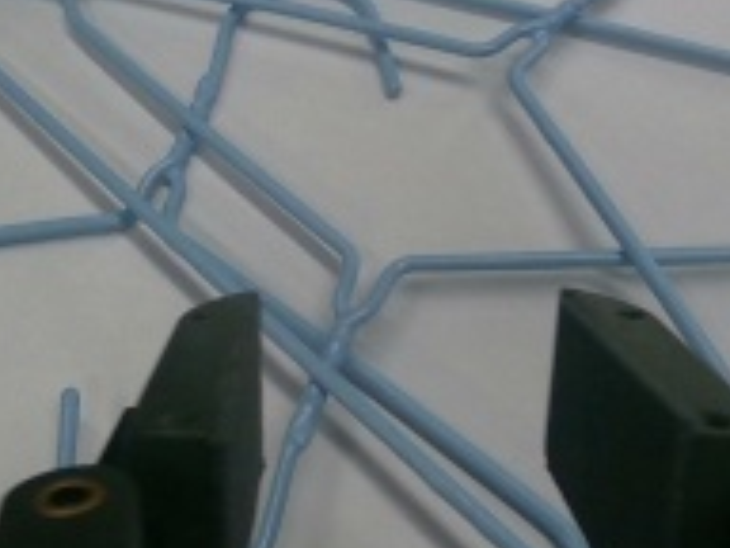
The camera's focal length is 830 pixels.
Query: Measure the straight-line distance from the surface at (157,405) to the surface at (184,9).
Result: 0.214 m
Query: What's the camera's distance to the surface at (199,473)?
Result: 0.073 m
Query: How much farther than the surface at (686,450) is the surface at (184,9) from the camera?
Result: 0.192 m
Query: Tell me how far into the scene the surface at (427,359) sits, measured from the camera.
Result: 0.203 m
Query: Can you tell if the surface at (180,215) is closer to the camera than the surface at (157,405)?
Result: no
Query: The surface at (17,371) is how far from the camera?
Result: 0.205 m
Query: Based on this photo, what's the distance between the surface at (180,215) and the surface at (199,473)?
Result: 0.162 m
